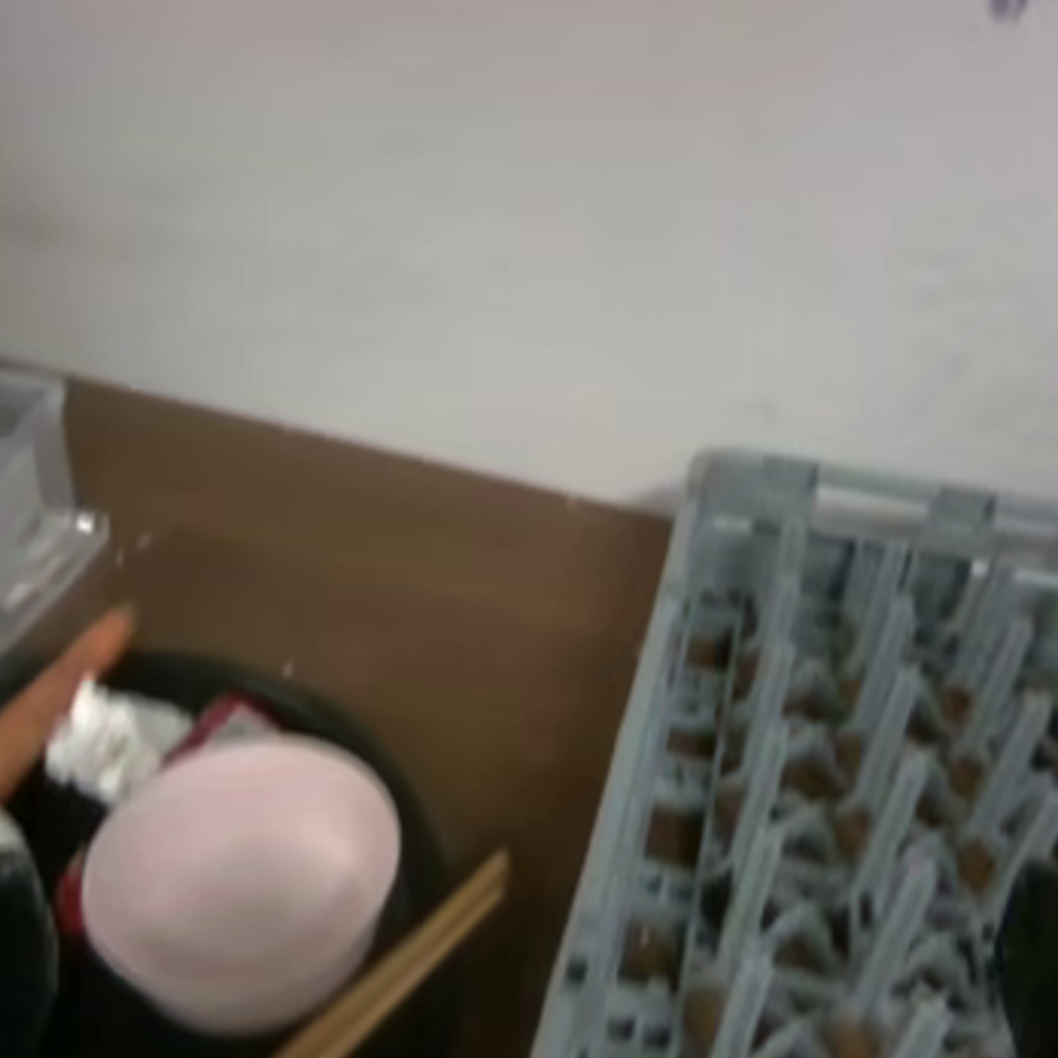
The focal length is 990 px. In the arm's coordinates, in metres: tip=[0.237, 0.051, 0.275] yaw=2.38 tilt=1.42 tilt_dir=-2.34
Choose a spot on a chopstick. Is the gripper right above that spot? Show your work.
Chopstick: at (342, 1029)
Where the gripper would land: below the picture
Gap right in the picture ≈ -0.046 m
Gap up in the picture ≈ 0.137 m
Picture right, in the arm's axes = (cos(yaw), sin(yaw)) = (cos(2.38), sin(2.38)) = (-0.724, 0.690)
Picture up, in the arm's axes = (-sin(yaw), cos(yaw)) = (-0.690, -0.724)
Move = gap right × picture right + gap up × picture up = -0.046 × (-0.724, 0.690) + 0.137 × (-0.690, -0.724) = (-0.061, -0.131) m
Target = tip + move = (0.237, 0.051) + (-0.061, -0.131) = (0.176, -0.080) m
Length of the move = √((-0.061)² + (-0.131)²) = 0.145 m
Lined up (within 0.02 m)? 0.145 ≥ 0.02, so no
